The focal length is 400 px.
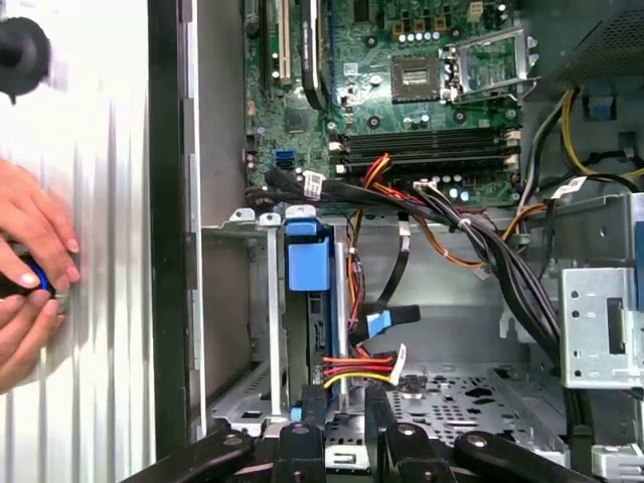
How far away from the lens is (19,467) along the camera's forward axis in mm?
419

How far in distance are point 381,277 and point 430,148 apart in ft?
0.404

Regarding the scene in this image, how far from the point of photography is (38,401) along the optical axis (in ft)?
1.380

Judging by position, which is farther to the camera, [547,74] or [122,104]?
[122,104]

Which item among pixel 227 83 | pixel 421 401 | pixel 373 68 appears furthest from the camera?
pixel 373 68

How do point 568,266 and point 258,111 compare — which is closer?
point 568,266

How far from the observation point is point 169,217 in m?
0.218

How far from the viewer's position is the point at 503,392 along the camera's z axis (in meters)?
0.303

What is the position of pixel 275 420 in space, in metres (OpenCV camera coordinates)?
(-0.025, 0.098, 0.225)

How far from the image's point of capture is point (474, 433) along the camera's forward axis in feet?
0.362

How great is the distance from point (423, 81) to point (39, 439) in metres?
0.529

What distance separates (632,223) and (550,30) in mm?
176

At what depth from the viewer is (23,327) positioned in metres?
0.371

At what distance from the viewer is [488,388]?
321 millimetres

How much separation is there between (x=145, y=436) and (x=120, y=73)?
37.6cm

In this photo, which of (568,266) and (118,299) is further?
(118,299)

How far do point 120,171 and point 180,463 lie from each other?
15.19 inches

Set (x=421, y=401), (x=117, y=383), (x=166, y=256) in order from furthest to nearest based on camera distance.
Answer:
1. (x=117, y=383)
2. (x=421, y=401)
3. (x=166, y=256)

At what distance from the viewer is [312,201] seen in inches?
11.99

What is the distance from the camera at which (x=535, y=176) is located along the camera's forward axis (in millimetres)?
337

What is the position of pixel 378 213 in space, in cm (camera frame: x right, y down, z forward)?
(5.4, -2.9, 36.6)

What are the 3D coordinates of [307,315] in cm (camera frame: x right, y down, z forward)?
(-0.7, 4.0, 23.0)

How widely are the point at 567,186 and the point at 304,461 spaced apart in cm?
26.4
